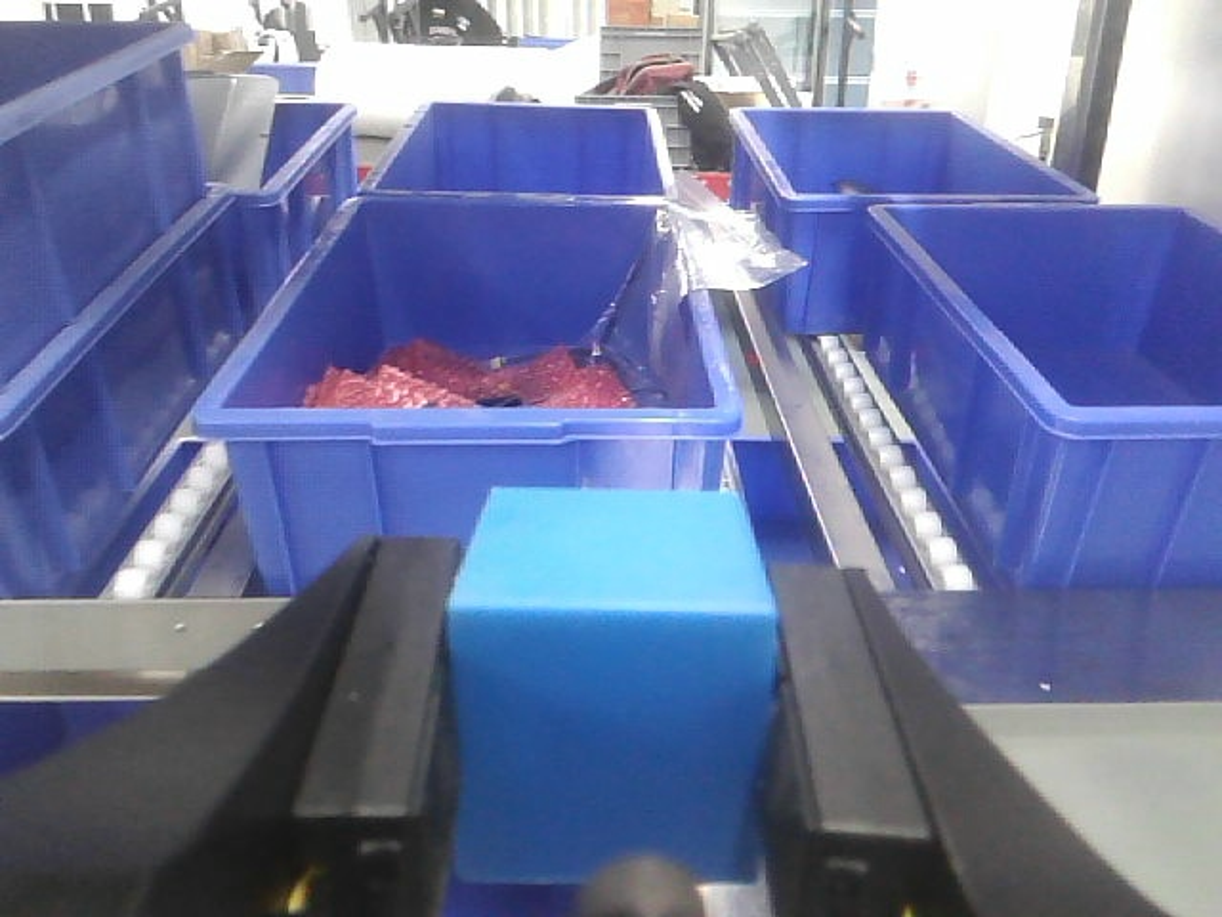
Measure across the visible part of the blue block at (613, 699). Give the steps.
Physical size ≈ 4.3 cm
Edges: (613, 490), (613, 856)
Apparent size = 856 - 490 = 366 px
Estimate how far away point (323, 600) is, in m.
0.100
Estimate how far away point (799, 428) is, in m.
0.854
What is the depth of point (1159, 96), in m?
1.179
